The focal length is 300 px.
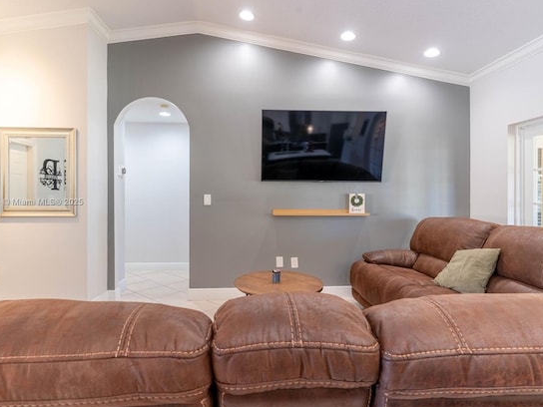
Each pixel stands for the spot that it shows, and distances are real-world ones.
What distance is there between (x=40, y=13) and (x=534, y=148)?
5.28 metres

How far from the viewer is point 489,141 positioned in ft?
11.7

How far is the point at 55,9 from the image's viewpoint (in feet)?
9.68

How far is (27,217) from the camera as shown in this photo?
3.06m

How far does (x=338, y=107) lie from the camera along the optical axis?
3.68 m

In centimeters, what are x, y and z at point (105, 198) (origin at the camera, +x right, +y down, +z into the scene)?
(-188, -6, 345)

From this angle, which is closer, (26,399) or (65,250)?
(26,399)

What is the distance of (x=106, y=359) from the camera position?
611 mm

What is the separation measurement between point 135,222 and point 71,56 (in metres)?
2.66

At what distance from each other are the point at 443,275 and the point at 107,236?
3500 mm

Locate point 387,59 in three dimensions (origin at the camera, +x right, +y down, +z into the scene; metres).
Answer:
(1.41, -1.74, 3.64)

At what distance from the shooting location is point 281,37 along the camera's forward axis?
350 centimetres

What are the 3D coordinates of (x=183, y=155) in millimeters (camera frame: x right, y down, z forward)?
(-1462, -803, 5029)

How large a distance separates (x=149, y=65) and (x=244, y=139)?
1382 millimetres

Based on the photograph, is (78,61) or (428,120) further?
(428,120)

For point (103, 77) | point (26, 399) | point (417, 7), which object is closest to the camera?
point (26, 399)

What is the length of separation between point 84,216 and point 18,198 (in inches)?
26.5

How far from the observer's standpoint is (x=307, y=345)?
0.63 metres

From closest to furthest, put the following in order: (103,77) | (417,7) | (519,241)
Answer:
(519,241), (417,7), (103,77)

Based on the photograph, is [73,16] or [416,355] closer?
[416,355]

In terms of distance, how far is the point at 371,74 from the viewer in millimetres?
3718

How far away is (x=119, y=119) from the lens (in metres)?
3.54

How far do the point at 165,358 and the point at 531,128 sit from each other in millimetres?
4148
